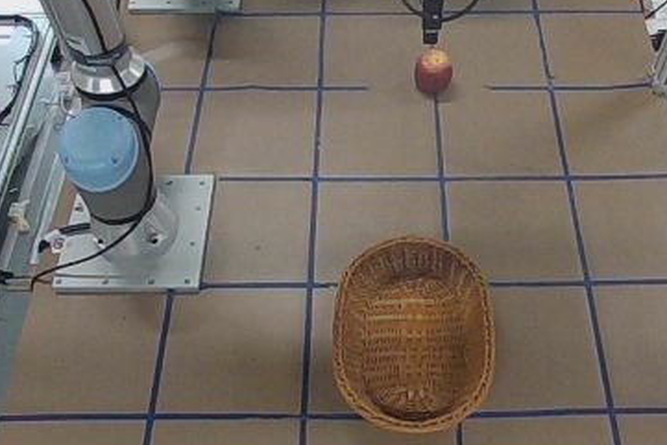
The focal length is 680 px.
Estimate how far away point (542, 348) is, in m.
1.118
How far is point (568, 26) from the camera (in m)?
1.516
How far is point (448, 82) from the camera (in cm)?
138.7
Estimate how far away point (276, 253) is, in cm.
121.7
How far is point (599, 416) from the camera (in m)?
1.059
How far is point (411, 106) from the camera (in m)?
1.402
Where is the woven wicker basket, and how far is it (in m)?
(414, 340), 1.106 m
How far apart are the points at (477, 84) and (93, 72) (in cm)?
76.1
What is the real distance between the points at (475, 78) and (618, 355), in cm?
67.8
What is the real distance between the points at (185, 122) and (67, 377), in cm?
57.0
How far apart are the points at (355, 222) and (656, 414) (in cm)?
60.7
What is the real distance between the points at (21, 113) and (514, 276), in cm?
191.8
